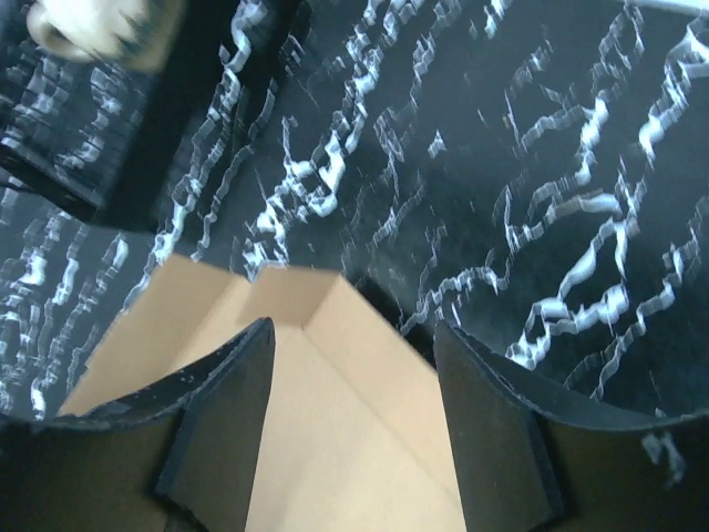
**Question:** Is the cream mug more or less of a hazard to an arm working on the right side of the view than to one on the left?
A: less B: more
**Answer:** A: less

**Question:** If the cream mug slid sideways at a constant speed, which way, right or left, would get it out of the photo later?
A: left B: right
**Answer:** B: right

